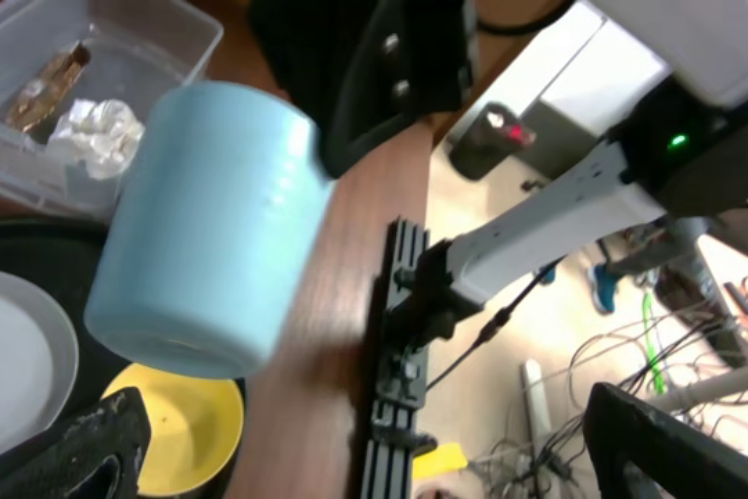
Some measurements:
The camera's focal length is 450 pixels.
Q1. What would you say the width of the light-blue cup is (inches)? Number only.
A1. 2.4

Q2. How much length does the light-blue cup have (inches)? Number only.
A2. 3.9

Q3. From where this photo was taken, how far away is the light-blue cup (inches)? Number only.
A3. 5.4

